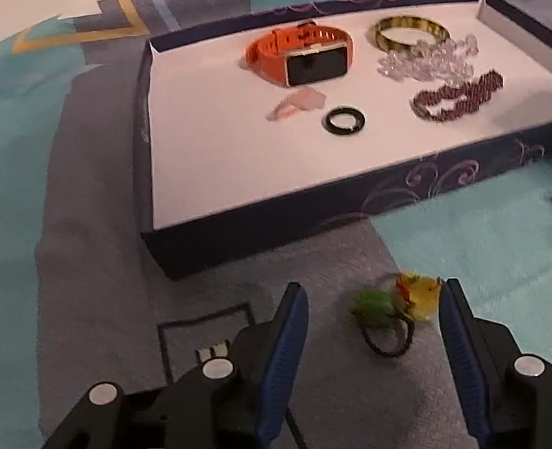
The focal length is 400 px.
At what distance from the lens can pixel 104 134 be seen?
23.7 cm

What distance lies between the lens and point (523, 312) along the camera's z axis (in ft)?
0.445

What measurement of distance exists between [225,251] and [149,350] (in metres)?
0.052

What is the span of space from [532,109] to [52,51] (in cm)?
40.8

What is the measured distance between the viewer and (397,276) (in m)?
0.156

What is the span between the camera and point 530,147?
16.8 cm

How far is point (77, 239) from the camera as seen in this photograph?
0.616 ft

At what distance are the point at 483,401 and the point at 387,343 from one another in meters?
0.074

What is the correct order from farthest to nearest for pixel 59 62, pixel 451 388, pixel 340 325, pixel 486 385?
1. pixel 59 62
2. pixel 340 325
3. pixel 451 388
4. pixel 486 385

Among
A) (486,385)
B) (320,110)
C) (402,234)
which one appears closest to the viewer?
(486,385)

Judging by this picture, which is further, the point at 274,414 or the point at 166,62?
the point at 166,62

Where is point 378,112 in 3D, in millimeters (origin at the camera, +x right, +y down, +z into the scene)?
(59, -66, 221)

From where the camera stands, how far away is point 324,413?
127 mm

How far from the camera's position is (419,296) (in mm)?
140

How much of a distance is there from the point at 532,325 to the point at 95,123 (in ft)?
0.902

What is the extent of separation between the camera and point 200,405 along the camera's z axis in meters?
0.072

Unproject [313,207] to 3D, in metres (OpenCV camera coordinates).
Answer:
(0.015, -0.007, 0.158)

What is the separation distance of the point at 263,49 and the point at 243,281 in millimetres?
172

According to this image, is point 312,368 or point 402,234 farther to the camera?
point 402,234

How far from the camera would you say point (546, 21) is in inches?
11.41

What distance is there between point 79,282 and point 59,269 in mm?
17

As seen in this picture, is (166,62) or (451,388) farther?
(166,62)

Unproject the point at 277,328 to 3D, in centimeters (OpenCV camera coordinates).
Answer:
(0.0, 2.6, 9.8)
